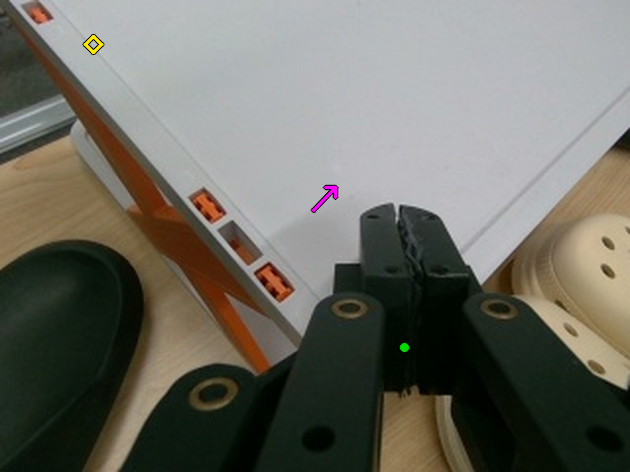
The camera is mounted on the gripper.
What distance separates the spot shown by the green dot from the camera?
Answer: 0.080 meters
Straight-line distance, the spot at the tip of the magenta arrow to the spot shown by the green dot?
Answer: 0.054 meters
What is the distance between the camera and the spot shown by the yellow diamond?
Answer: 0.133 meters
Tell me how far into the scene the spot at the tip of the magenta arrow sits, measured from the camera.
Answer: 0.120 meters
